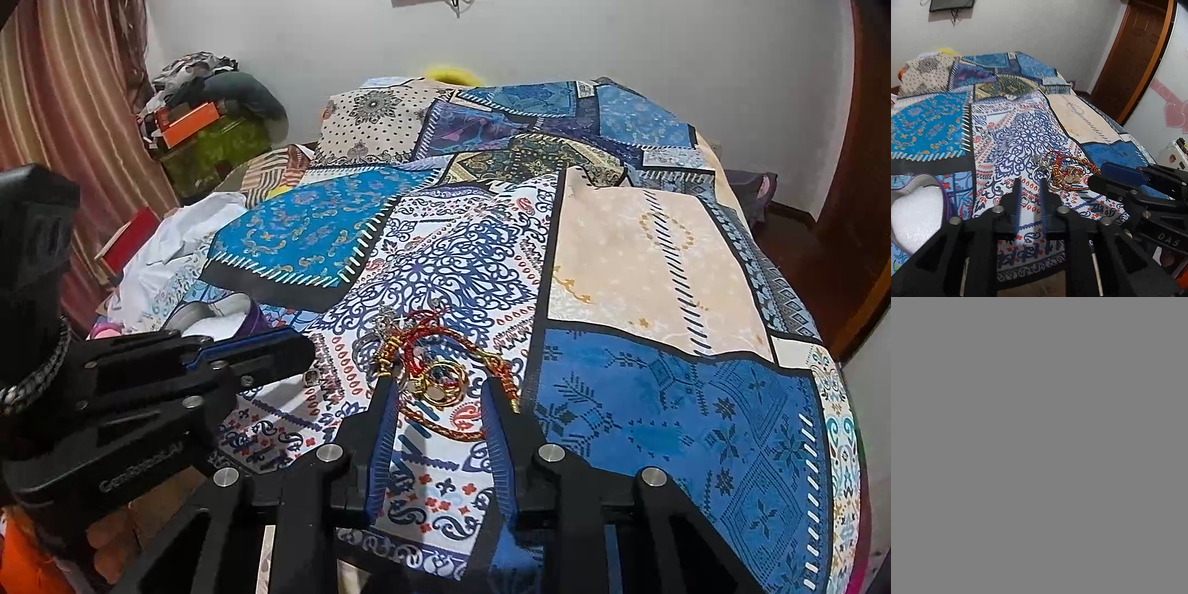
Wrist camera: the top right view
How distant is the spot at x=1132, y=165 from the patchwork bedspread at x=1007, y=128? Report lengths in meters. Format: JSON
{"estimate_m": 0.236}
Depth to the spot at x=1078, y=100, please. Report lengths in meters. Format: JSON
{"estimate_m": 0.413}
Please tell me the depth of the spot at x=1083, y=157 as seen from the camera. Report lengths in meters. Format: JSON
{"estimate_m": 0.198}
